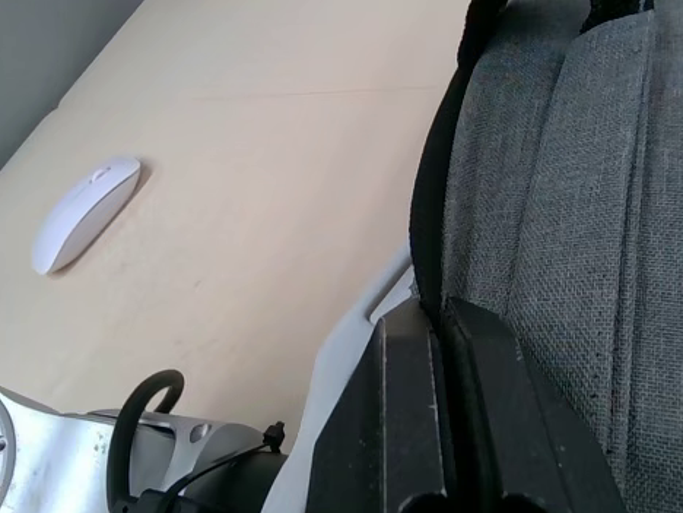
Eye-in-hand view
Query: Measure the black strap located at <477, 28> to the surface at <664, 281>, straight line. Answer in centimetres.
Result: 7.7 centimetres
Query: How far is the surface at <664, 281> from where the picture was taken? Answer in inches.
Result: 3.6 inches
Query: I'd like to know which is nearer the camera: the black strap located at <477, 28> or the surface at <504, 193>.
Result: The surface at <504, 193>
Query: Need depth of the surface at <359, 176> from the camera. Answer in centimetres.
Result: 32.6 centimetres
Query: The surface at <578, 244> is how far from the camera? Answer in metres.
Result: 0.097 metres
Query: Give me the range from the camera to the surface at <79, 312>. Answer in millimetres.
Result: 399 millimetres
